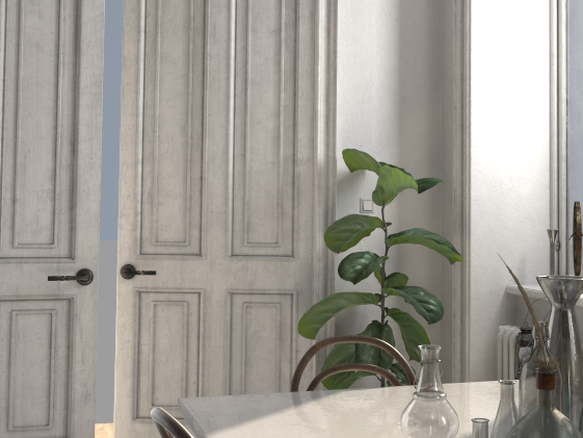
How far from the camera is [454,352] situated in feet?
15.5

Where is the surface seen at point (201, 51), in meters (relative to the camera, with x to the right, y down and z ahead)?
(-0.48, -0.89, 4.92)

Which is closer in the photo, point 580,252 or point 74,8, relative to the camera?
point 580,252

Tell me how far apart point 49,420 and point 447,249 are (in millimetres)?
2065

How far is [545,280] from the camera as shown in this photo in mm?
1943

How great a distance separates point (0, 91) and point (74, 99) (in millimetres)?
335

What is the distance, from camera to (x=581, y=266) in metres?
4.55

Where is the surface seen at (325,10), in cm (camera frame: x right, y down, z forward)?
(18, -110, 481)

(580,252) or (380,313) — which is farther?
(380,313)

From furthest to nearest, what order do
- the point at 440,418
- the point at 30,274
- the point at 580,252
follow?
1. the point at 30,274
2. the point at 580,252
3. the point at 440,418

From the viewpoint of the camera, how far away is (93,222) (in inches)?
179

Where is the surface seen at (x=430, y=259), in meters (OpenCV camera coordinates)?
(0.76, 0.22, 4.97)

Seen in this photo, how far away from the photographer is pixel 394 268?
194 inches

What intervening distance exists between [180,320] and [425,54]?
1941 mm

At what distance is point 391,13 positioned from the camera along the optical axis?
4906 mm

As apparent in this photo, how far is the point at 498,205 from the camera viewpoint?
467 cm

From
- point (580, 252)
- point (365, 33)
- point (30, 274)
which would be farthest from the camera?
point (365, 33)

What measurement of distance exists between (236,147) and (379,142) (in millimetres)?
762

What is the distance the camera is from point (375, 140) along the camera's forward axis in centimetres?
489

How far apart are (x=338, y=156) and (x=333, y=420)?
104 inches

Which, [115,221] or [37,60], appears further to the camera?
[115,221]

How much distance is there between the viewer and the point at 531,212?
4721 millimetres

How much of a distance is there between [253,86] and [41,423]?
196 centimetres
